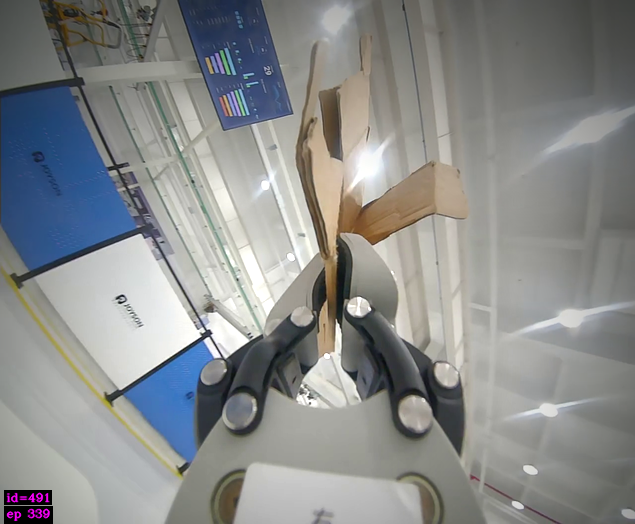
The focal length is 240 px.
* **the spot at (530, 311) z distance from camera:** 3.84 metres
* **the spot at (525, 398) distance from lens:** 4.48 metres
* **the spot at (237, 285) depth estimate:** 5.74 metres
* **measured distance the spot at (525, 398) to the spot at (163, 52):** 8.83 metres
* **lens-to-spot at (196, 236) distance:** 5.33 metres
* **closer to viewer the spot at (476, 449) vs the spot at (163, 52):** the spot at (163, 52)
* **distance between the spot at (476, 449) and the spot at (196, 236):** 8.70 metres
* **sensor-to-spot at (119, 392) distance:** 2.46 metres
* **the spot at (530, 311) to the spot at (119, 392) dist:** 5.87 metres
